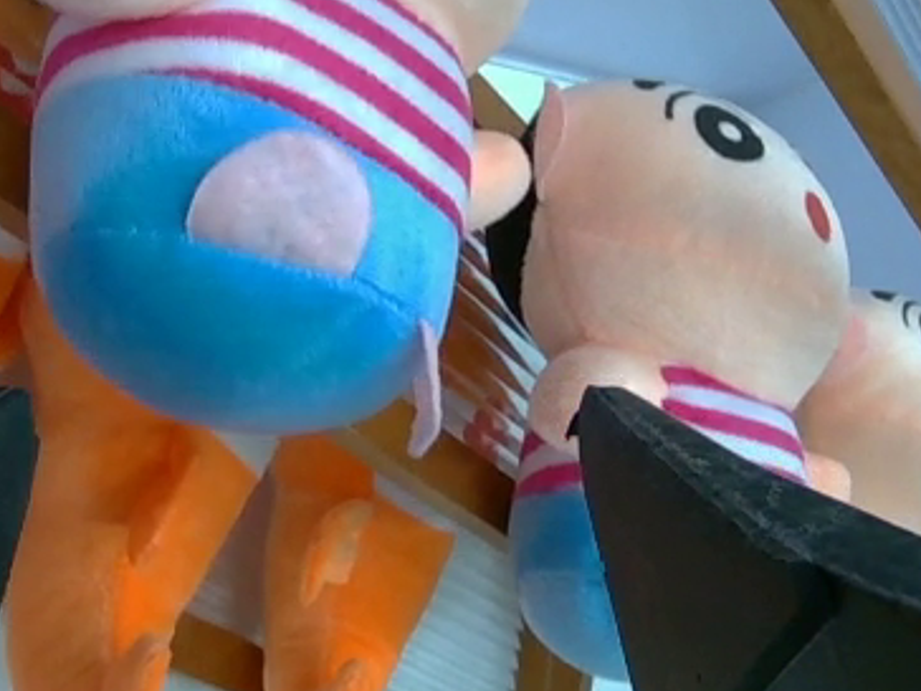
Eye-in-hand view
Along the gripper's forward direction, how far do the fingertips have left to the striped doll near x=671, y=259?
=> 0.081 metres ahead.
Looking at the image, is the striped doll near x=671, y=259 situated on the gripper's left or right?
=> Should be right.
